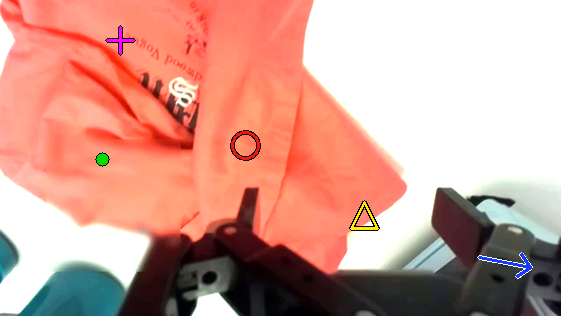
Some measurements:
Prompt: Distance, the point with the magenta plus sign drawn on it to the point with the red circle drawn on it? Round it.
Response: 0.14 m

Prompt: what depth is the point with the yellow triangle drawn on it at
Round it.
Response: 0.31 m

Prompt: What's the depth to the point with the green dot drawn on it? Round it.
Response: 0.32 m

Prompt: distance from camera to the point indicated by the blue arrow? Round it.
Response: 0.09 m

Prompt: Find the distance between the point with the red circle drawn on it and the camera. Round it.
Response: 0.28 m

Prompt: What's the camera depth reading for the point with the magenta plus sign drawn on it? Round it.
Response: 0.27 m

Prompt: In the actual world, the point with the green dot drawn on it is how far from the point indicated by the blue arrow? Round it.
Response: 0.34 m

